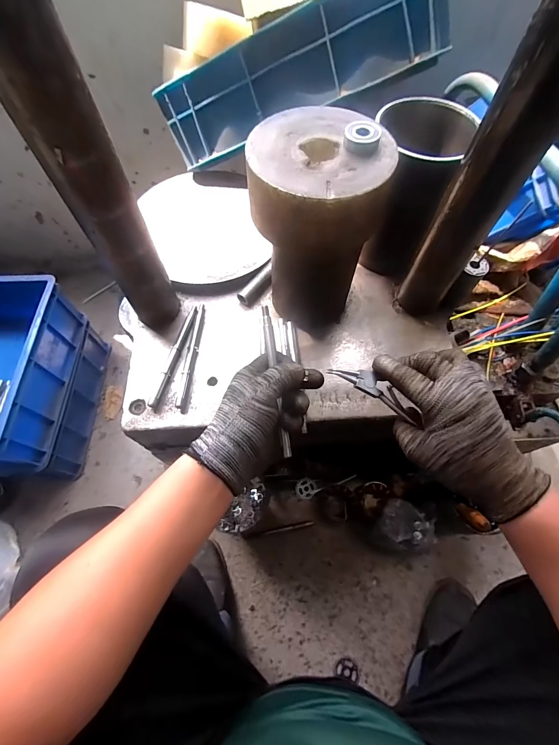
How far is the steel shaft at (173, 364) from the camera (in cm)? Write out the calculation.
Endpoints: (196, 306), (151, 409)
True size ≈ 15.6 cm
Size in pixels = √((196 − 151)² + (409 − 306)²) = 112 px
Focal length ≈ 330 px
Depth = focal length × true size / size in pixels = 330 × 15.6 / 112 = 46.0 cm
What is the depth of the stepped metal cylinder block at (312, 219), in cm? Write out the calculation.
Endpoints: (321, 106), (321, 330)
True size ≈ 27.7 cm
Size in pixels = 330 − 106 = 224 px
Depth = focal length × true size / size in pixels = 330 × 27.7 / 224 = 40.8 cm
